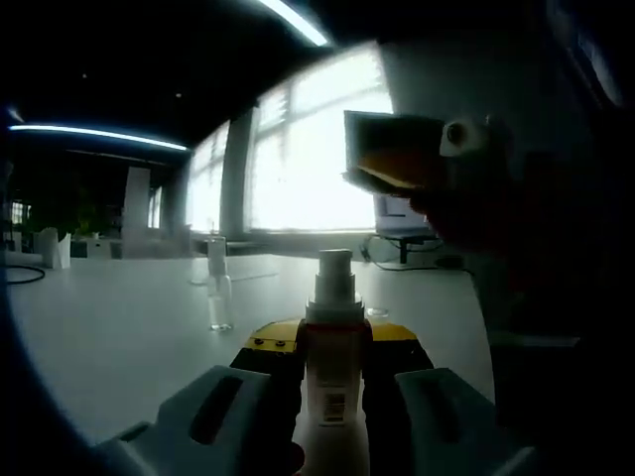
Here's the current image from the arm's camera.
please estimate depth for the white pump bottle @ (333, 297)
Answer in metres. 0.095 metres
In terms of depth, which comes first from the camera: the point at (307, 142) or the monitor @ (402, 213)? The monitor @ (402, 213)
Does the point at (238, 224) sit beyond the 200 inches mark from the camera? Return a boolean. False
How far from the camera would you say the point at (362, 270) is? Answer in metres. 0.762 metres
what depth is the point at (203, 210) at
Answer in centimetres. 300.6 centimetres
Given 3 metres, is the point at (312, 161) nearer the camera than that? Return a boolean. True
